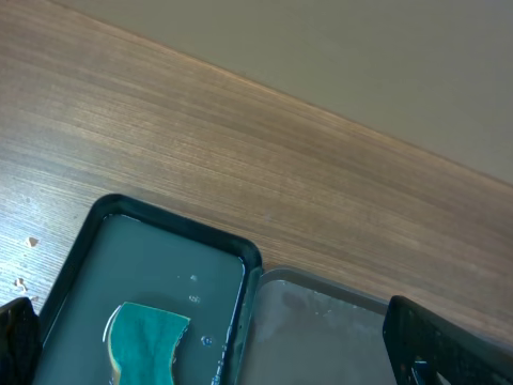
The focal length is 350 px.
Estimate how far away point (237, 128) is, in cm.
48.7
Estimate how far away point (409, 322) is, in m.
0.083
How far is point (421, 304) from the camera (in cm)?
42.7
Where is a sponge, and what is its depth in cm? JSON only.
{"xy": [145, 342], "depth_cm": 32.1}
